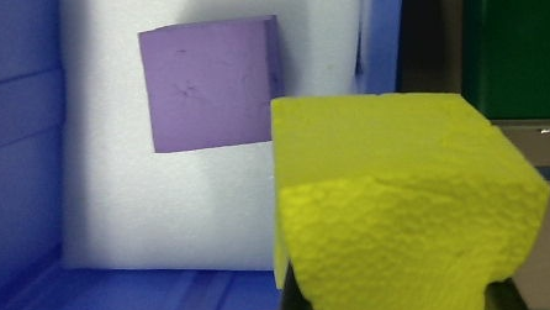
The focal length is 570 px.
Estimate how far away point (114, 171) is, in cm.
34.2
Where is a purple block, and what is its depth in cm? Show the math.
Pixel: (211, 84)
Edge pixels: (207, 22), (221, 146)
Size in pixels = √((221 - 207)² + (146 - 22)²) = 125 px
Actual size ≈ 6.2 cm
Depth = focal length × actual size / size in pixels = 570 × 6.2 / 125 = 28.3 cm
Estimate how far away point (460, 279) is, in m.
0.13
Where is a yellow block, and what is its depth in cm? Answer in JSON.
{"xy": [406, 240], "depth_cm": 12.6}
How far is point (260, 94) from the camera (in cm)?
28.1
